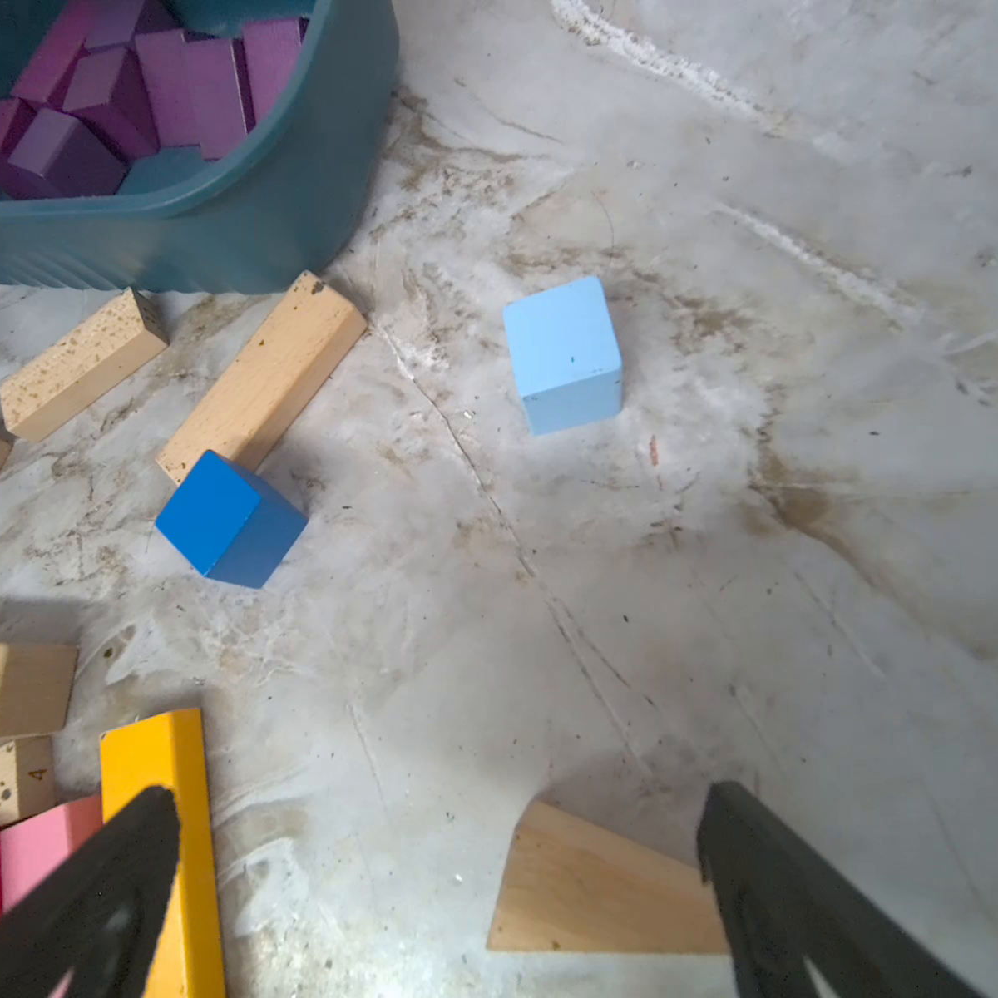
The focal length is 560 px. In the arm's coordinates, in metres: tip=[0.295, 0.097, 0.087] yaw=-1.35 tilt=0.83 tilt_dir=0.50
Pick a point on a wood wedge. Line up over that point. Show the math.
Wood wedge: pixel (588, 891)
Where the gripper would land: (518, 768)
Error right in the image ≈ 0.019 m
Error up in the image ≈ -0.020 m
Image right, in the arm's axes = (cos(yaw), sin(yaw)) = (cos(-1.35), sin(-1.35)) = (0.219, -0.976)
Image up, in the arm's axes = (-sin(yaw), cos(yaw)) = (0.976, 0.219)
Move = error right × image right + error up × image up = 0.019 × (0.219, -0.976) + (-0.020) × (0.976, 0.219) = (-0.015, -0.023) m
New position = tip + move = (0.295, 0.097) + (-0.015, -0.023) = (0.280, 0.074) m
Length of the move = √((-0.015)² + (-0.023)²) = 0.027 m
Lined up already (within 0.02 m)? 0.027 ≥ 0.02, so no
